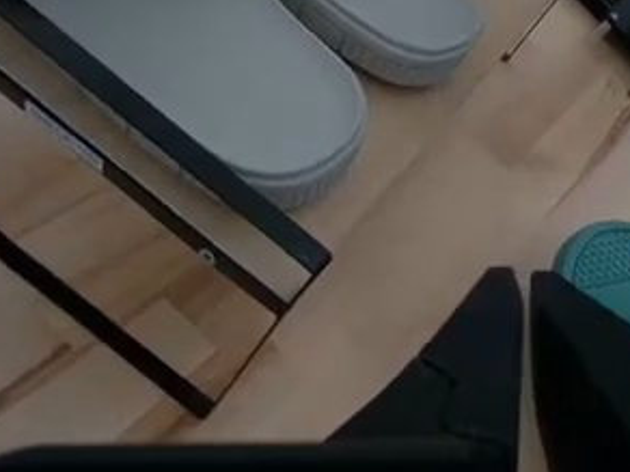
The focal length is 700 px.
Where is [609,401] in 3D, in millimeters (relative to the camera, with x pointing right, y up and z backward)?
(28, -16, -63)

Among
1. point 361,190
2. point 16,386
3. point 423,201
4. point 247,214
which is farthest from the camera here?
point 423,201

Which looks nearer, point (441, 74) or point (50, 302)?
point (441, 74)

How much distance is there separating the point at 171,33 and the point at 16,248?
0.18 metres

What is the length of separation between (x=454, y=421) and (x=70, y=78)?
21.7 centimetres

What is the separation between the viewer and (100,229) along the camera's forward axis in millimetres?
425

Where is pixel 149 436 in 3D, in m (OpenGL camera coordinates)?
(-0.080, -0.101, -0.384)

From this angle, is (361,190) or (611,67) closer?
(361,190)

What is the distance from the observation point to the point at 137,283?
417mm

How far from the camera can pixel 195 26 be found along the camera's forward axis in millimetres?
279

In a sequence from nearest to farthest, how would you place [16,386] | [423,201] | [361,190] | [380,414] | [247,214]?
1. [380,414]
2. [247,214]
3. [361,190]
4. [16,386]
5. [423,201]

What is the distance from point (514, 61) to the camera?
24.31 inches

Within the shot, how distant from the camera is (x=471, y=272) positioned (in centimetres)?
49.4

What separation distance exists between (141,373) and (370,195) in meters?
0.17

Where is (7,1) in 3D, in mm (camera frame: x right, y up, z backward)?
(-100, 78, -250)

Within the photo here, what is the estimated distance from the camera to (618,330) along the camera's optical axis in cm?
7.7

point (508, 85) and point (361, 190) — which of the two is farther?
point (508, 85)

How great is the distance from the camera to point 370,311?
1.494 ft

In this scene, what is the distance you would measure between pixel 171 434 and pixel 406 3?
25.0 centimetres

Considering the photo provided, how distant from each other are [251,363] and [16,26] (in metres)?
0.23

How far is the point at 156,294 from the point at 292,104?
18.0 cm

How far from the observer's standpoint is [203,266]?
0.43 m

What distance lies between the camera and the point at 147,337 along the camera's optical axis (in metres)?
0.41
